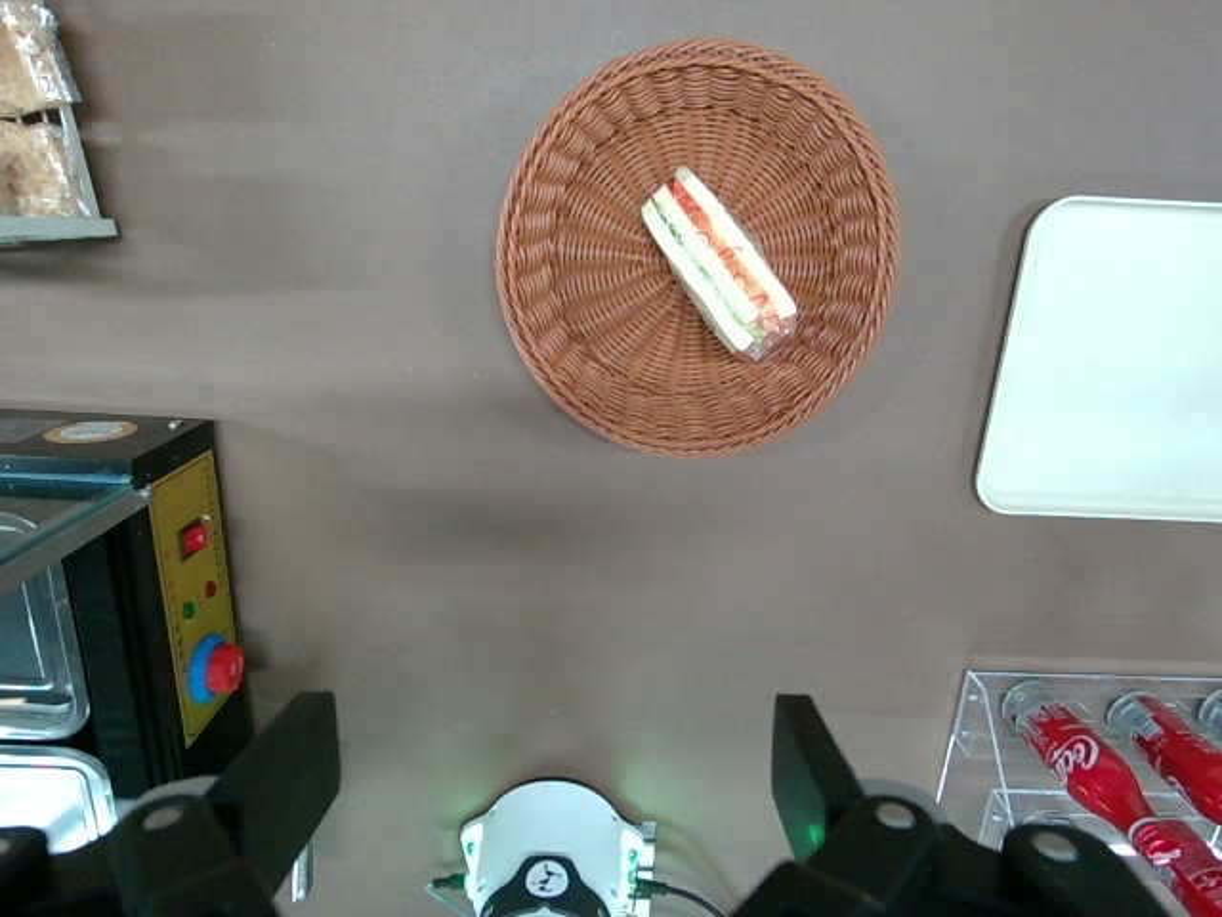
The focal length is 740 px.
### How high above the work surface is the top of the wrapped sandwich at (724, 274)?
Roughly 13.0 cm

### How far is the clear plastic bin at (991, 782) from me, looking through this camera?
Roughly 75.8 cm

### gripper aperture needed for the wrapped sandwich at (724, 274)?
Roughly 5.2 cm

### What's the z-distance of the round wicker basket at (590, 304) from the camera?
Roughly 59.2 cm

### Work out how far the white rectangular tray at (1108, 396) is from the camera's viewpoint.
Roughly 62.5 cm

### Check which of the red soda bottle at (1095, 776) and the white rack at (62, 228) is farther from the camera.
The red soda bottle

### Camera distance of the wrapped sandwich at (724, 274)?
Roughly 49.8 cm

